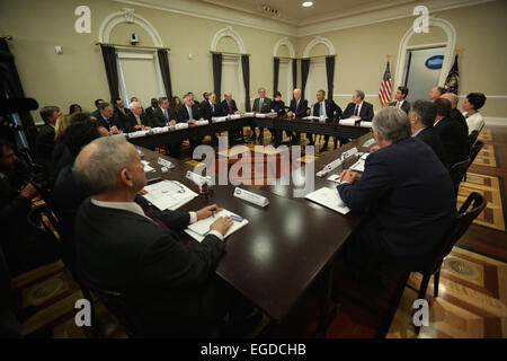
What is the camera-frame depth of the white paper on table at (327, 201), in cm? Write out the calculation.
Edges: (306, 194), (349, 212)
Actual span across the line of sight ≈ 32.6 cm
Span in the image = √((349 − 306)² + (212 − 194)²) = 47 px
Focal length ≈ 230 px
Depth = focal length × actual span ÷ span in the image = 230 × 32.6 ÷ 47 = 159.5 cm
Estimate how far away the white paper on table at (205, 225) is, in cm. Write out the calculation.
Edges: (184, 231), (248, 220)
Actual span across the line of sight ≈ 36.9 cm
Span in the image = √((248 − 184)² + (231 − 220)²) = 65 px
Depth = focal length × actual span ÷ span in the image = 230 × 36.9 ÷ 65 = 130.6 cm
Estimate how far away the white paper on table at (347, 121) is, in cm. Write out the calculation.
Edges: (339, 120), (357, 121)
Actual span across the line of sight ≈ 32.8 cm
Span in the image = √((357 − 339)² + (121 − 120)²) = 18 px
Depth = focal length × actual span ÷ span in the image = 230 × 32.8 ÷ 18 = 419.1 cm
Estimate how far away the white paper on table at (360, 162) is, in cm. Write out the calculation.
Edges: (365, 153), (358, 171)
Actual span across the line of sight ≈ 19.5 cm
Span in the image = √((365 − 358)² + (171 − 153)²) = 19 px
Depth = focal length × actual span ÷ span in the image = 230 × 19.5 ÷ 19 = 236.1 cm
